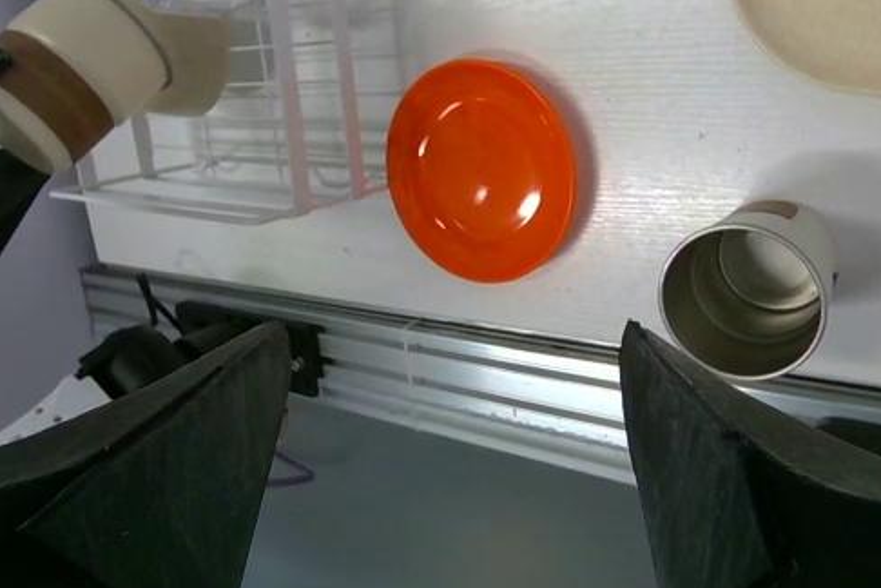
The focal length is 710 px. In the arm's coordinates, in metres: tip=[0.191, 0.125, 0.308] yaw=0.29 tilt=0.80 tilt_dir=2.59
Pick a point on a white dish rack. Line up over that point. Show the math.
White dish rack: pixel (290, 144)
Going straight down, the gripper lands at: (782, 148)
Offset right in the picture ≈ -0.264 m
Offset up in the picture ≈ -0.007 m
Picture right, in the arm's axes = (cos(yaw), sin(yaw)) = (cos(0.29), sin(0.29)) = (0.958, 0.286)
Picture up, in the arm's axes = (-sin(yaw), cos(yaw)) = (-0.286, 0.958)
Move = offset right · picture right + offset up · picture up = -0.264 · (0.958, 0.286) + (-0.007) · (-0.286, 0.958) = (-0.251, -0.082) m
Target = tip + move = (0.191, 0.125) + (-0.251, -0.082) = (-0.060, 0.043) m
Length of the move = √((-0.251)² + (-0.082)²) = 0.264 m
Lined up already (within 0.02 m)? 0.264 ≥ 0.02, so no
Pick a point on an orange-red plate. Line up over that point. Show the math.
Orange-red plate: pixel (481, 158)
Going straight down, the gripper lands at: (782, 148)
Offset right in the picture ≈ -0.189 m
Offset up in the picture ≈ -0.023 m
Picture right, in the arm's axes = (cos(yaw), sin(yaw)) = (cos(0.29), sin(0.29)) = (0.958, 0.286)
Picture up, in the arm's axes = (-sin(yaw), cos(yaw)) = (-0.286, 0.958)
Move = offset right · picture right + offset up · picture up = -0.189 · (0.958, 0.286) + (-0.023) · (-0.286, 0.958) = (-0.174, -0.076) m
Target = tip + move = (0.191, 0.125) + (-0.174, -0.076) = (0.017, 0.049) m
Length of the move = √((-0.174)² + (-0.076)²) = 0.190 m
Lined up already (within 0.02 m)? 0.190 ≥ 0.02, so no
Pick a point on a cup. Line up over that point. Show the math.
Cup: pixel (745, 285)
Going straight down, the gripper lands at: (782, 148)
Offset right in the picture ≈ -0.009 m
Offset up in the picture ≈ -0.078 m
Picture right, in the arm's axes = (cos(yaw), sin(yaw)) = (cos(0.29), sin(0.29)) = (0.958, 0.286)
Picture up, in the arm's axes = (-sin(yaw), cos(yaw)) = (-0.286, 0.958)
Move = offset right · picture right + offset up · picture up = -0.009 · (0.958, 0.286) + (-0.078) · (-0.286, 0.958) = (0.014, -0.077) m
Target = tip + move = (0.191, 0.125) + (0.014, -0.077) = (0.205, 0.048) m
Length of the move = √(0.014² + (-0.077)²) = 0.078 m
Lined up already (within 0.02 m)? 0.078 ≥ 0.02, so no
